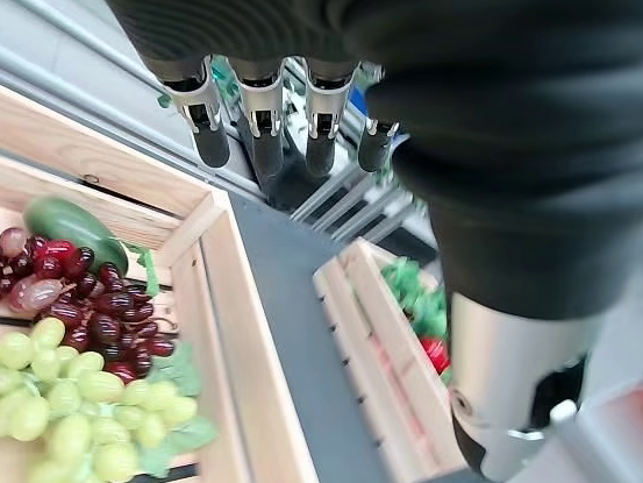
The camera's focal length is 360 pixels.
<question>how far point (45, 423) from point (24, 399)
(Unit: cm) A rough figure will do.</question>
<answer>2 cm</answer>
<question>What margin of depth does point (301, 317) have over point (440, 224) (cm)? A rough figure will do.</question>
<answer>56 cm</answer>
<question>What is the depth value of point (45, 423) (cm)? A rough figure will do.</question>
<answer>22 cm</answer>
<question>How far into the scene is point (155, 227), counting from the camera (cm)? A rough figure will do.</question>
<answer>43 cm</answer>
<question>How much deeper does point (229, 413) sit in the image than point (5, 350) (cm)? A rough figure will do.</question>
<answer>11 cm</answer>
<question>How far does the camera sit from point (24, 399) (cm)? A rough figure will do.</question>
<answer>22 cm</answer>
